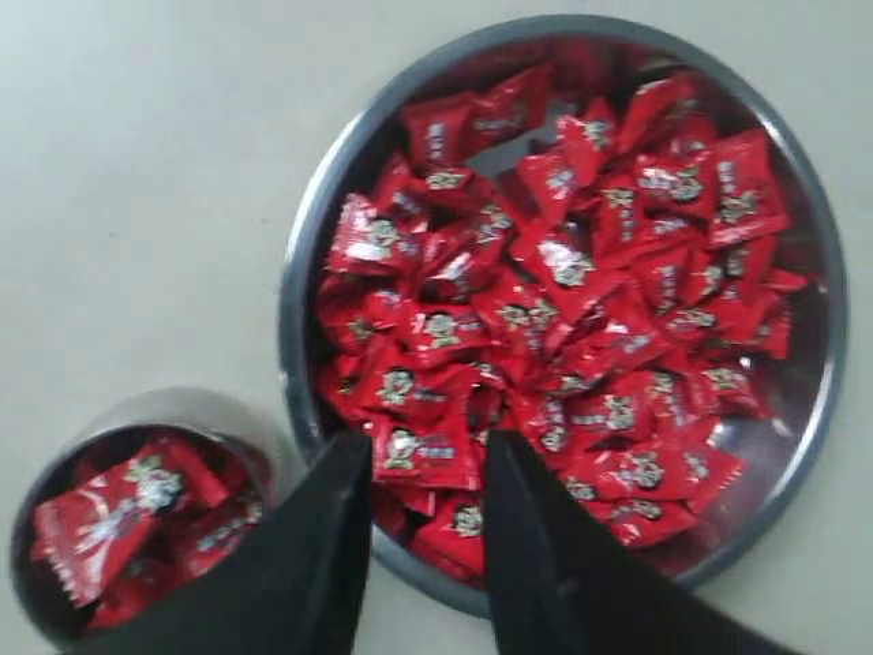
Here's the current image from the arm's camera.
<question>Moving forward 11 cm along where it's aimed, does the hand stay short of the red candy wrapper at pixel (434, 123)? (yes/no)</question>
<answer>Yes</answer>
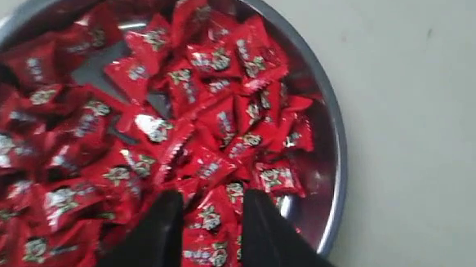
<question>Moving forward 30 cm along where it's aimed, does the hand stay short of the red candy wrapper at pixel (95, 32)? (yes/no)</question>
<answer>No</answer>
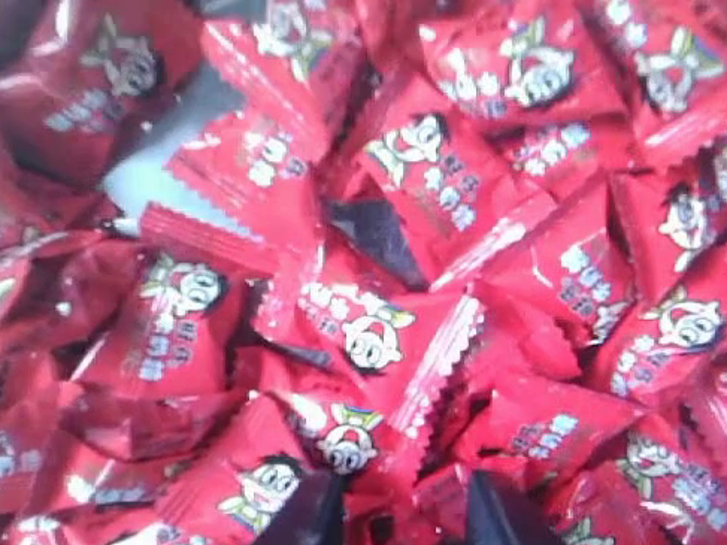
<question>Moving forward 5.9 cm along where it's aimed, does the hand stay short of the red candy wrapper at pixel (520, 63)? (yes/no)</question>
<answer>No</answer>
